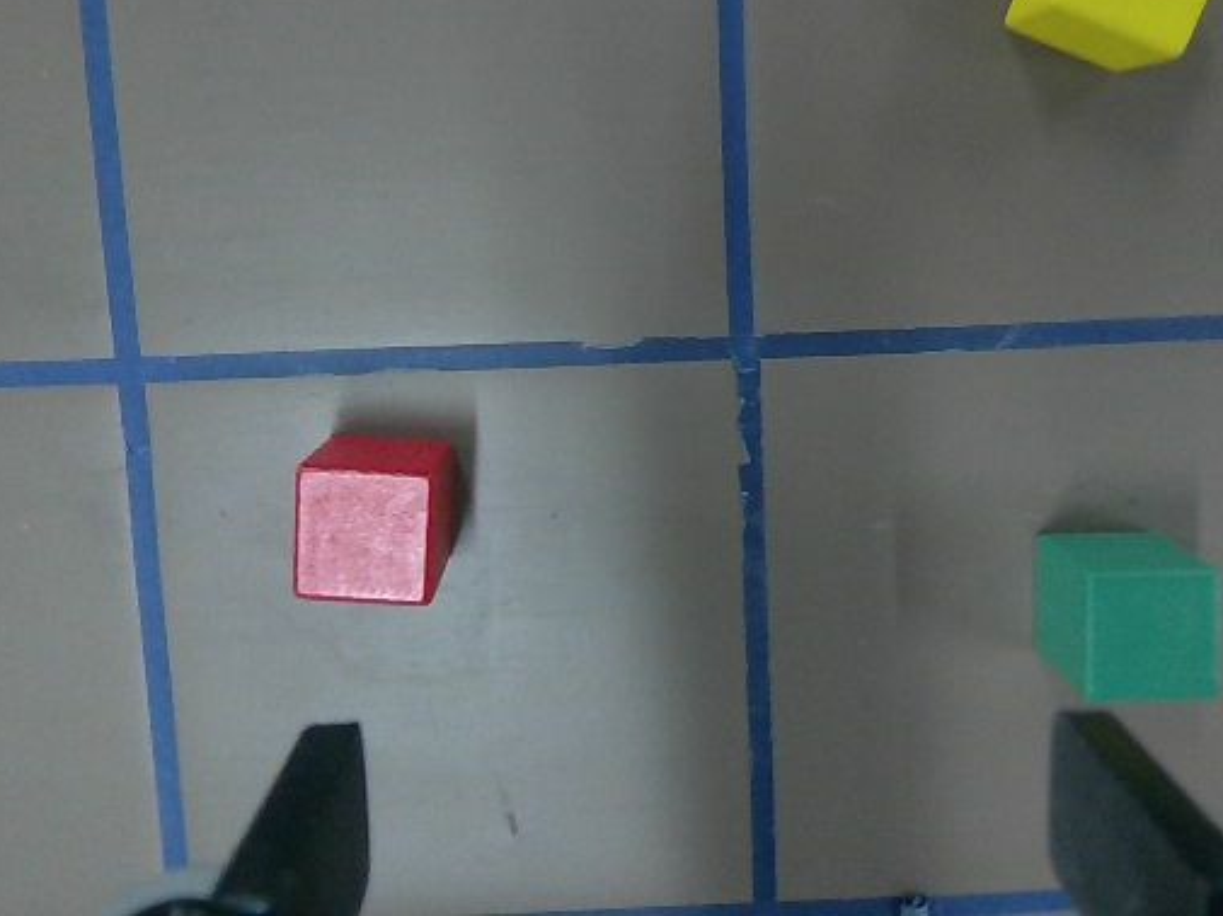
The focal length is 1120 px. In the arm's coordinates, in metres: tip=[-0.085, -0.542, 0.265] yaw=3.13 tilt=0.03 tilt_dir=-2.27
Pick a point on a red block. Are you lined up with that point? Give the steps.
Red block: pixel (371, 497)
Where the gripper would land: (633, 423)
Error right in the image ≈ -0.094 m
Error up in the image ≈ -0.016 m
Image right, in the arm's axes = (cos(yaw), sin(yaw)) = (cos(3.13), sin(3.13)) = (-1.000, 0.012)
Image up, in the arm's axes = (-sin(yaw), cos(yaw)) = (-0.012, -1.000)
Move = error right × image right + error up × image up = -0.094 × (-1.000, 0.012) + (-0.016) × (-0.012, -1.000) = (0.094, 0.015) m
Goal = tip + move = (-0.085, -0.542) + (0.094, 0.015) = (0.009, -0.527) m
Distance to move = √(0.094² + 0.015²) = 0.095 m
Lined up (within 0.02 m)? 0.095 ≥ 0.02, so no
